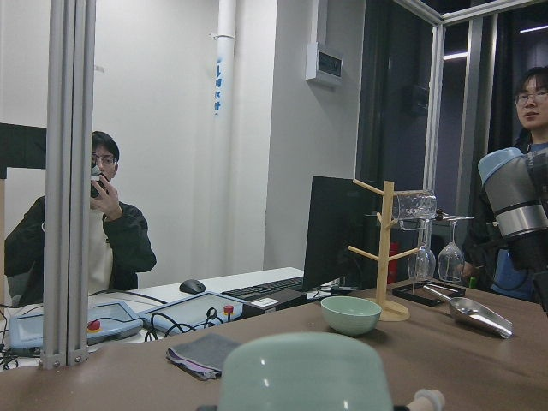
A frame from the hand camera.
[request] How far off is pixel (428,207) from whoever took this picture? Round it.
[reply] ~102 centimeters
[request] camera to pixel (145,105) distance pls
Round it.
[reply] ~269 centimeters
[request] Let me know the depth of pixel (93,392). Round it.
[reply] ~58 centimeters
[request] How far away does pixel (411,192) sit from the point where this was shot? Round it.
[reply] ~101 centimeters
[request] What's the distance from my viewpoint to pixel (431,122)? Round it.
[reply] ~141 centimeters
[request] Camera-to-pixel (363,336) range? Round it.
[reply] ~86 centimeters
